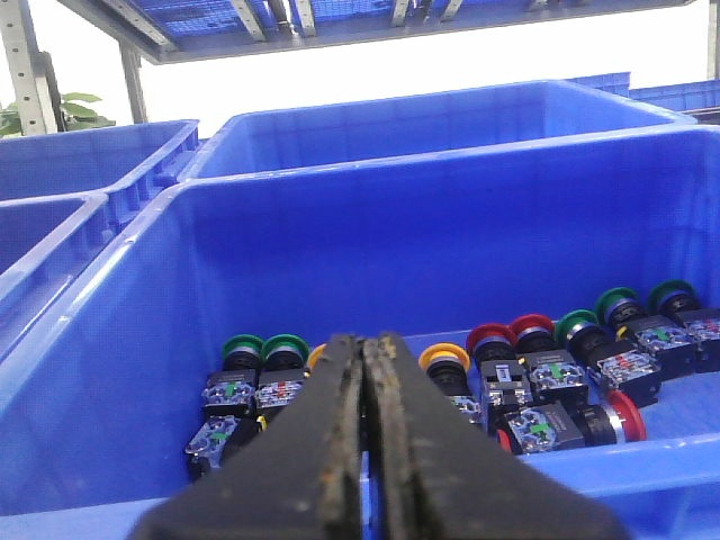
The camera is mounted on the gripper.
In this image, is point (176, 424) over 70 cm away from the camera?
no
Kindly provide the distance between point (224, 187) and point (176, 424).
roughly 17.2 cm
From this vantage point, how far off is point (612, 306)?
roughly 44.2 cm
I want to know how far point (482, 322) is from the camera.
roughly 47.4 cm
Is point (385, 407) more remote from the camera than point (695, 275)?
no
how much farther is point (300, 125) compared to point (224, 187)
roughly 31.0 cm
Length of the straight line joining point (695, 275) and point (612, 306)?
roughly 7.5 cm
